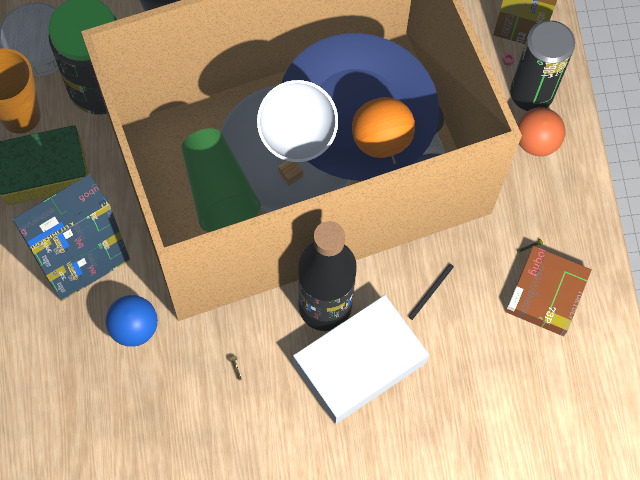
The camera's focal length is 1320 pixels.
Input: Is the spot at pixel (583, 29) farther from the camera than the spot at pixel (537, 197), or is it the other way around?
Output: My answer is the spot at pixel (583, 29).
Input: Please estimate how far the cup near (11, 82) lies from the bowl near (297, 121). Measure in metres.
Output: Around 0.36 metres, point to point.
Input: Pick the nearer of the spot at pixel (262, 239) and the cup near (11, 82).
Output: It looks like the spot at pixel (262, 239) is nearer.
